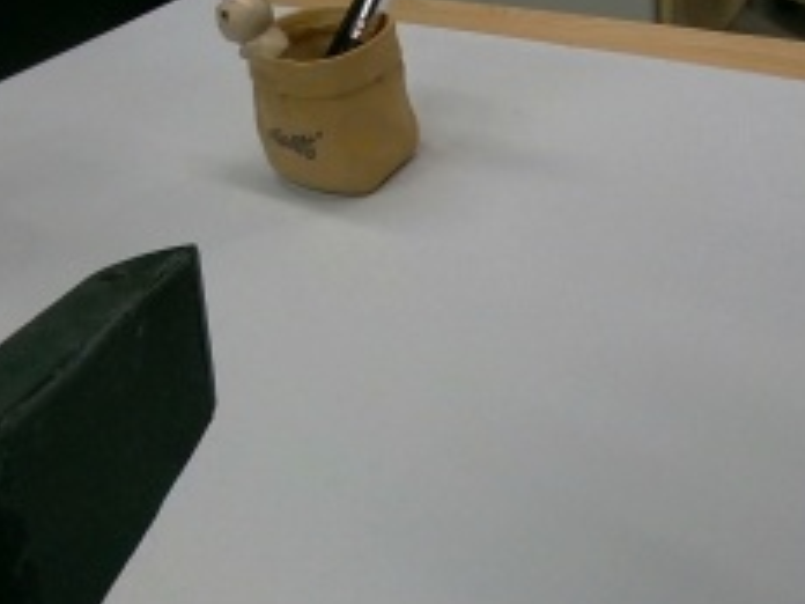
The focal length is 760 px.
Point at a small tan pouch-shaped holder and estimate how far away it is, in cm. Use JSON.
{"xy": [334, 112], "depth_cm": 36.3}
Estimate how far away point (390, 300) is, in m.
0.32
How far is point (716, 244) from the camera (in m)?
0.33
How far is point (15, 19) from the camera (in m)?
1.09
